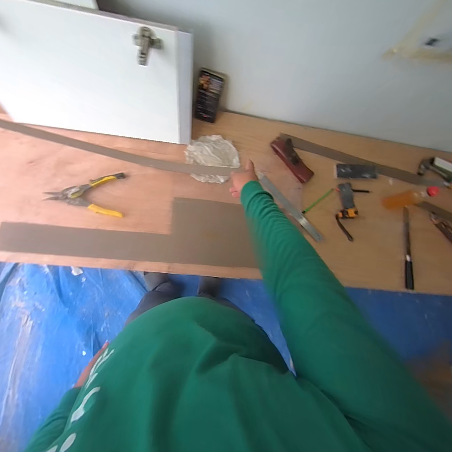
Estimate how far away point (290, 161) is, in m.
0.759
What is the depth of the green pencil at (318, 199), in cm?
82.5
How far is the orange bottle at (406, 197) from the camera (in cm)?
77.5
